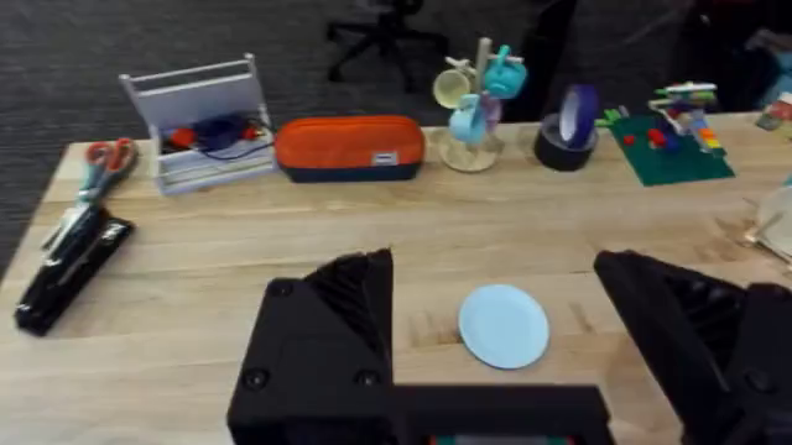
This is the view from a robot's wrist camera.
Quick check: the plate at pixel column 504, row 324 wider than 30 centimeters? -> no
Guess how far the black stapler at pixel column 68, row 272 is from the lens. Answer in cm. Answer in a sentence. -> Looking through the camera, the black stapler at pixel column 68, row 272 is about 59.3 centimeters away.
